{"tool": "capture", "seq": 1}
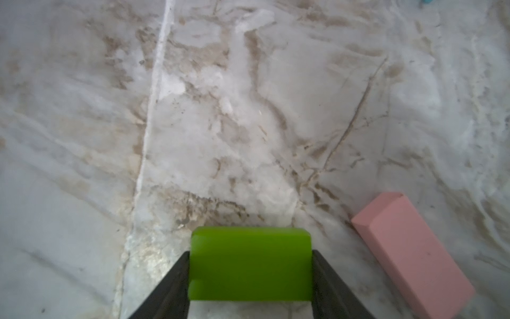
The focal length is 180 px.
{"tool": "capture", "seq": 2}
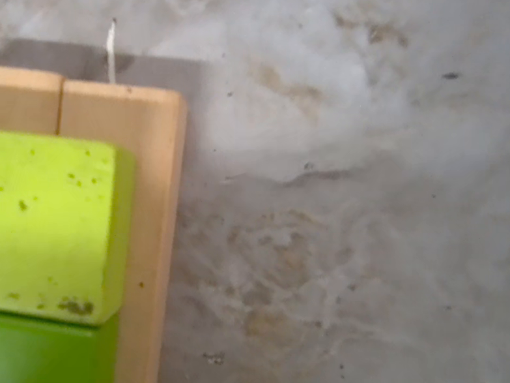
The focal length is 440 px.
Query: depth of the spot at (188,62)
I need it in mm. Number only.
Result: 102
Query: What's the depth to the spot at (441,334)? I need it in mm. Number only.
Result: 103
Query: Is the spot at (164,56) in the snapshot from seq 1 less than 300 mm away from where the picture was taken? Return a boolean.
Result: true
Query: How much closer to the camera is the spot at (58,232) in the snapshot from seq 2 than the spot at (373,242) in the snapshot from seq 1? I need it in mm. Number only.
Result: 29
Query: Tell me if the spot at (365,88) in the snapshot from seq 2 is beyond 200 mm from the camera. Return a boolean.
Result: false
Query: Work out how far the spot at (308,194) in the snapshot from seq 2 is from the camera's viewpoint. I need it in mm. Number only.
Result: 102
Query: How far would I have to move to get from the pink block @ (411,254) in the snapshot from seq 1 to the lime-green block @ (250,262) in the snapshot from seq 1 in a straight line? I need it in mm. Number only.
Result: 87
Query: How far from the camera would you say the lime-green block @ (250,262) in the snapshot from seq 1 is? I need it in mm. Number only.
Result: 86
